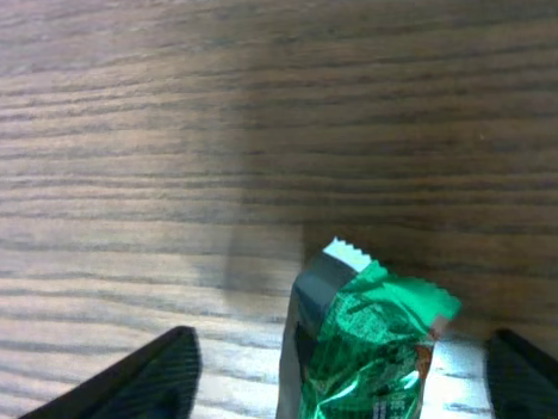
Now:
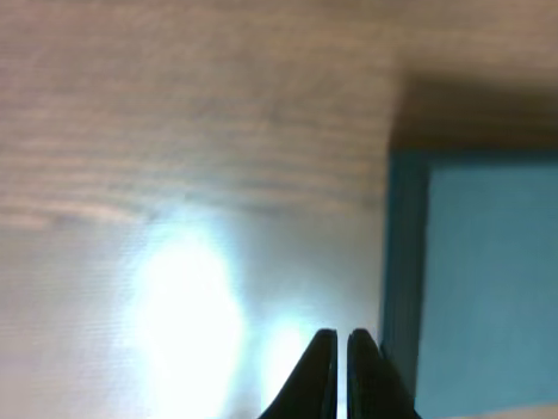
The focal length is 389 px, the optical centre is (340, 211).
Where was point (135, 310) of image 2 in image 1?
out of view
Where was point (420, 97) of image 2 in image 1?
out of view
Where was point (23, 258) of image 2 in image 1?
out of view
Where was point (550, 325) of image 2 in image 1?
out of view
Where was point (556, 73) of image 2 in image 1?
out of view
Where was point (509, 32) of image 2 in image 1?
out of view
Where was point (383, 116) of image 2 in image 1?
out of view
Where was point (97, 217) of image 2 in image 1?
out of view
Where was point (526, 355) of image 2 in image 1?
out of view
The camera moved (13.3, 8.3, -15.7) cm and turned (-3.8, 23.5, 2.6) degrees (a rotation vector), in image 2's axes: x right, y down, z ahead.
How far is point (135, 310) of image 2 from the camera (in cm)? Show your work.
In image 1: out of view, so can't triangulate
Depth ≈ 29.9 cm
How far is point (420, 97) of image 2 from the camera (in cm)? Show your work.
In image 1: out of view, so can't triangulate
Depth ≈ 29.3 cm
